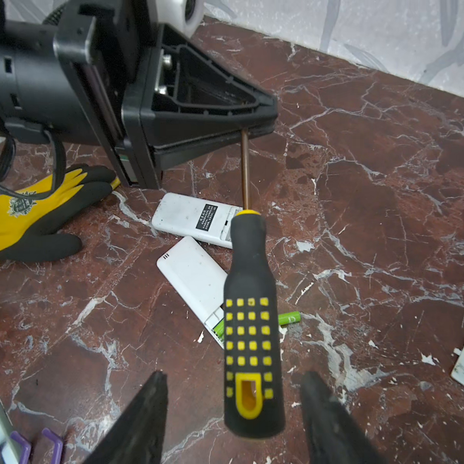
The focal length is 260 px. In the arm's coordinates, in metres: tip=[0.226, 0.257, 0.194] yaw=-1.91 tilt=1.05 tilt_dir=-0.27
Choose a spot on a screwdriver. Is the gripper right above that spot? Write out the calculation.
Screwdriver: at (251, 313)
Spot straight below the gripper: (228, 384)
Gap right in the picture ~ 0.010 m
Gap up in the picture ~ 0.023 m
Picture right, in the arm's axes = (cos(yaw), sin(yaw)) = (cos(-1.91), sin(-1.91)) = (-0.333, -0.943)
Picture up, in the arm's axes = (-sin(yaw), cos(yaw)) = (0.943, -0.333)
Move = gap right * picture right + gap up * picture up = 0.010 * (-0.333, -0.943) + 0.023 * (0.943, -0.333) = (0.018, -0.017) m
Target = tip + move = (0.226, 0.257) + (0.018, -0.017) = (0.244, 0.240) m
Length of the move = sqrt(0.018**2 + (-0.017)**2) = 0.025 m
Lined up (within 0.02 m)? 0.025 >= 0.02, so no
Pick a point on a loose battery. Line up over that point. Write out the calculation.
Loose battery: at (290, 318)
Spot straight below the gripper: (228, 384)
Gap right in the picture ~ 0.045 m
Gap up in the picture ~ 0.070 m
Picture right, in the arm's axes = (cos(yaw), sin(yaw)) = (cos(-1.91), sin(-1.91)) = (-0.333, -0.943)
Picture up, in the arm's axes = (-sin(yaw), cos(yaw)) = (0.943, -0.333)
Move = gap right * picture right + gap up * picture up = 0.045 * (-0.333, -0.943) + 0.070 * (0.943, -0.333) = (0.051, -0.066) m
Target = tip + move = (0.226, 0.257) + (0.051, -0.066) = (0.277, 0.191) m
Length of the move = sqrt(0.051**2 + (-0.066)**2) = 0.083 m
Lined up before moving (within 0.02 m)? 0.083 >= 0.02, so no
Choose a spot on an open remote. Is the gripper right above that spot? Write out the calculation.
Open remote: at (190, 277)
Spot straight below the gripper: (228, 384)
Gap right in the picture ~ -0.062 m
Gap up in the picture ~ 0.115 m
Picture right, in the arm's axes = (cos(yaw), sin(yaw)) = (cos(-1.91), sin(-1.91)) = (-0.333, -0.943)
Picture up, in the arm's axes = (-sin(yaw), cos(yaw)) = (0.943, -0.333)
Move = gap right * picture right + gap up * picture up = -0.062 * (-0.333, -0.943) + 0.115 * (0.943, -0.333) = (0.129, 0.020) m
Target = tip + move = (0.226, 0.257) + (0.129, 0.020) = (0.355, 0.277) m
Length of the move = sqrt(0.129**2 + 0.020**2) = 0.131 m
Lined up (within 0.02 m)? 0.131 >= 0.02, so no
